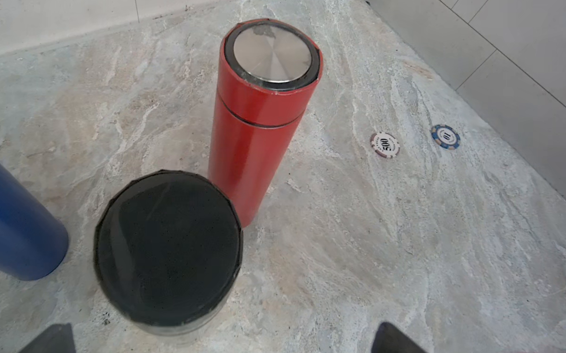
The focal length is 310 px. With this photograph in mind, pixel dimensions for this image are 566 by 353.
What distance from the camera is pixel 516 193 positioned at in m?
0.493

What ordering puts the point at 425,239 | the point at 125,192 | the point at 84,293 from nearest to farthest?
the point at 125,192
the point at 84,293
the point at 425,239

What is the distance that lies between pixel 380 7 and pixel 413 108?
0.263 metres

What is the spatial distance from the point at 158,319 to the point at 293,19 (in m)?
0.544

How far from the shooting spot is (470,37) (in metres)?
0.566

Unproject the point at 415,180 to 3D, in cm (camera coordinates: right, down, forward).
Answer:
(16.8, 0.4, 45.9)

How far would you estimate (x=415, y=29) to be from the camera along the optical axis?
24.75 inches

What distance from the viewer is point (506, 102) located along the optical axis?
56.6cm

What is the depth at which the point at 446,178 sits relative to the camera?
474 mm

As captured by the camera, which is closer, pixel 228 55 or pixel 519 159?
pixel 228 55

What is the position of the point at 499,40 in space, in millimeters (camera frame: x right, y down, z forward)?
(319, -196, 539)

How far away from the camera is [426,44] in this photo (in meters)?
0.624

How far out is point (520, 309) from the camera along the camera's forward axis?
1.364ft

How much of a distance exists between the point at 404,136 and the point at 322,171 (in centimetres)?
14.6

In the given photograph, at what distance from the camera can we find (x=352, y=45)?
558mm

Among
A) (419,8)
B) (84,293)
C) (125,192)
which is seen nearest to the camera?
(125,192)

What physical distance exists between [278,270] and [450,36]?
0.490 m

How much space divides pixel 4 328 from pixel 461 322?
0.465 metres

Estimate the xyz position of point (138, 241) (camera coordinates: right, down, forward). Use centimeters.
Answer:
(-5.9, 2.5, 12.1)

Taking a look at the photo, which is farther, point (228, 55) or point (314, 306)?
point (314, 306)

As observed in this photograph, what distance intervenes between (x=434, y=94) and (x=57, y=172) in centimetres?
55.9

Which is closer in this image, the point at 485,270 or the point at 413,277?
the point at 413,277

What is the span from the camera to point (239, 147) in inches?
8.94
